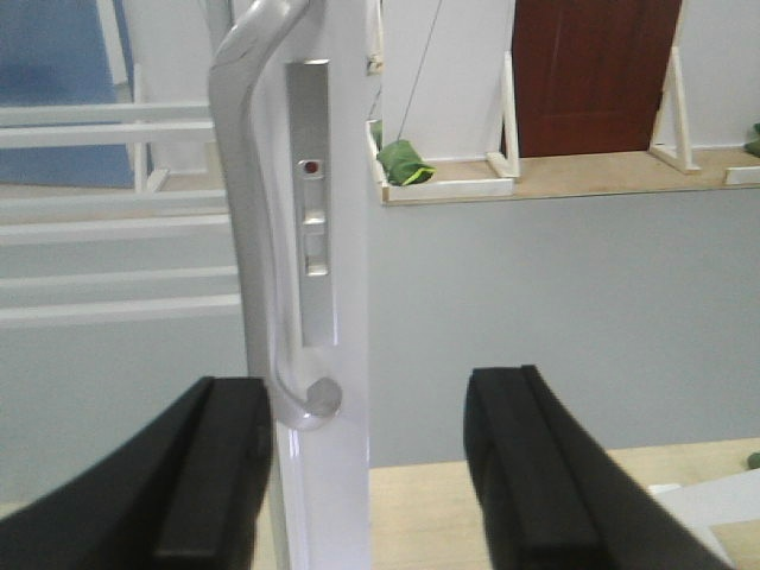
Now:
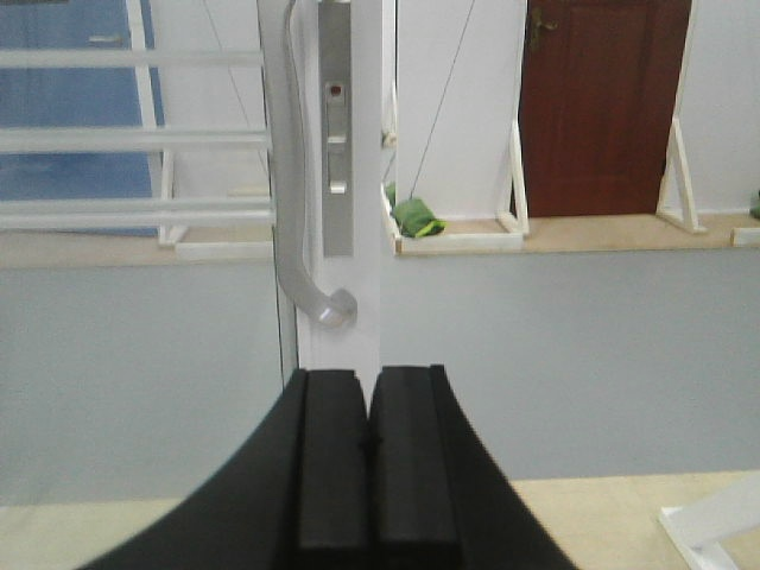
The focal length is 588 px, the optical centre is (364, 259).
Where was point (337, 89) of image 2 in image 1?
[313, 166]
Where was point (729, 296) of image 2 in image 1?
[722, 243]
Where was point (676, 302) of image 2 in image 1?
[668, 251]
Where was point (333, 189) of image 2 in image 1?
[311, 274]
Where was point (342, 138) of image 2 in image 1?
[321, 218]
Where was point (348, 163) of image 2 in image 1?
[328, 243]
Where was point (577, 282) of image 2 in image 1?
[569, 230]
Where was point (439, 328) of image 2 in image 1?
[429, 286]
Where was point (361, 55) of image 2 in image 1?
[341, 122]
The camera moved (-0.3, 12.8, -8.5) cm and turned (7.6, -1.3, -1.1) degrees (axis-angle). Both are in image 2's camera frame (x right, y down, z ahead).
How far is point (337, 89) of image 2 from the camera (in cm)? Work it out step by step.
In image 1: (313, 166)
Lens distortion: small
Corrected for the turn = (313, 166) rotated by (-7.6, 1.3, 1.1) degrees = (328, 244)
Disparity in y = 244 − 89 = 155 px
Pixels from centre = 244 − 259 = -15 px
Depth = (focal length × move down − pixels from centre × move ahead) ÷ disparity = (588 × 12.8 − (-15) × (-8.5)) ÷ 155 = (7526.4 − 127.5) ÷ 155 = 7398.9 ÷ 155 = 47.7 cm
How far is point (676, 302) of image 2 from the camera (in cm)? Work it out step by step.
In image 1: (668, 251)
Lens distortion: small
Corrected for the turn = (668, 251) rotated by (-7.6, 1.3, 1.1) degrees = (687, 336)
Disparity in y = 336 − 302 = 34 px
Pixels from centre = 336 − 259 = 77 px
Depth = (focal length × move down − pixels from centre × move ahead) ÷ disparity = (588 × 12.8 − 77 × (-8.5)) ÷ 34 = (7526.4 − (-654.5)) ÷ 34 = 8180.9 ÷ 34 = 240.6 cm
